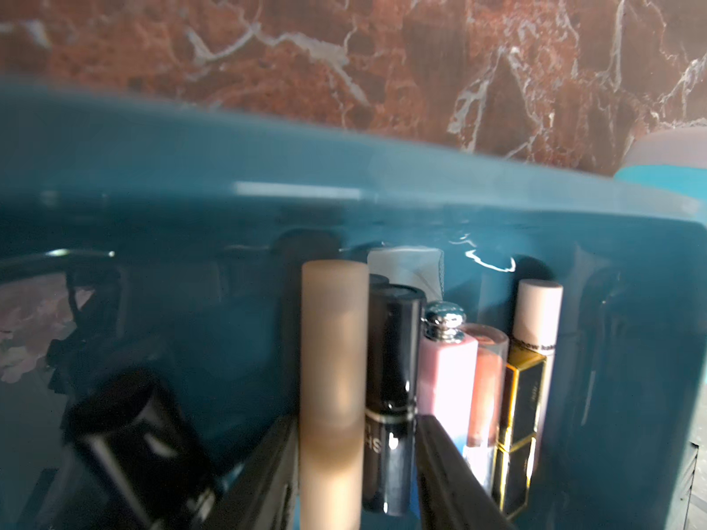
Operator: How do the black tube seen at x=393, y=367 and pixel x=522, y=417 compare, which is closer to the camera?
Robot: The black tube seen at x=393, y=367 is closer to the camera.
Operator: How do pixel x=65, y=288 and pixel x=405, y=37 compare, which is closer to the camera?
Robot: Pixel x=65, y=288 is closer to the camera.
Operator: How do pixel x=659, y=78 and the beige lipstick seen at x=334, y=367 compare, which is closer to the camera?
Robot: The beige lipstick seen at x=334, y=367 is closer to the camera.
Operator: How do pixel x=172, y=73 and pixel x=693, y=147 compare, which is closer to the camera?
Robot: Pixel x=172, y=73 is closer to the camera.
